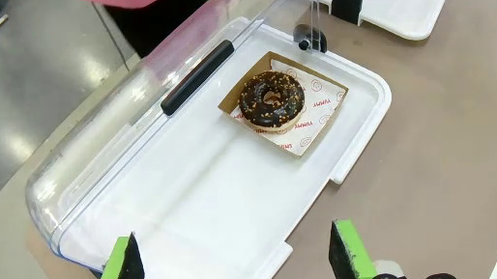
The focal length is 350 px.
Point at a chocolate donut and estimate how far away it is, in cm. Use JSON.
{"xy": [271, 100], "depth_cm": 49.2}
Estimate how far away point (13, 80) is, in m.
2.068
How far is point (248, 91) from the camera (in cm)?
50.2
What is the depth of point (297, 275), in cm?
39.4
